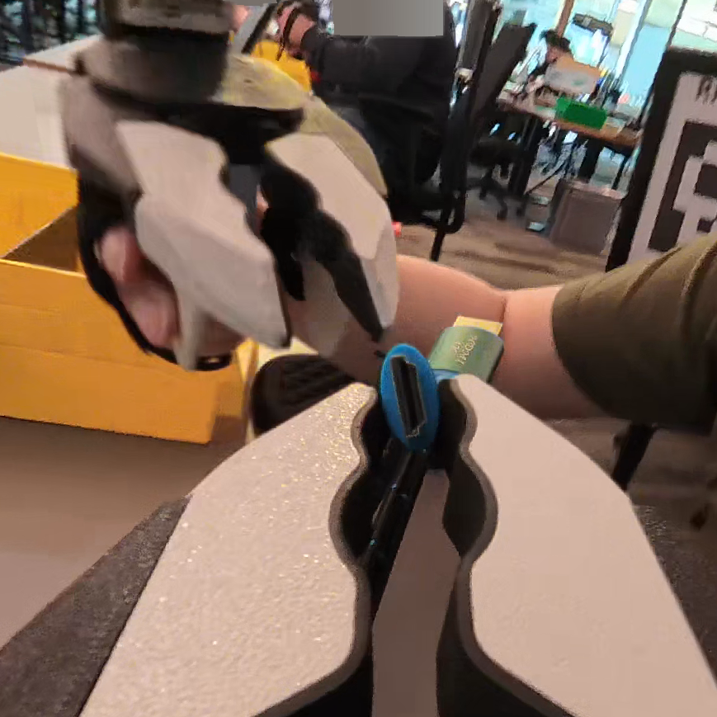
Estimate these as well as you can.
distance camera point 381,649
[inches] A rough figure will do. 12
Tell me the distance from the camera to point 0,501. [inches] A rough figure will do. 14
Let me know the depth of point 468,62. [inches] A rough figure will do. 74
Determine the distance from point 0,501 to point 370,81. [inches] A rough figure will do. 78
Which has more distance from the camera: point 468,250 or point 370,81? point 468,250
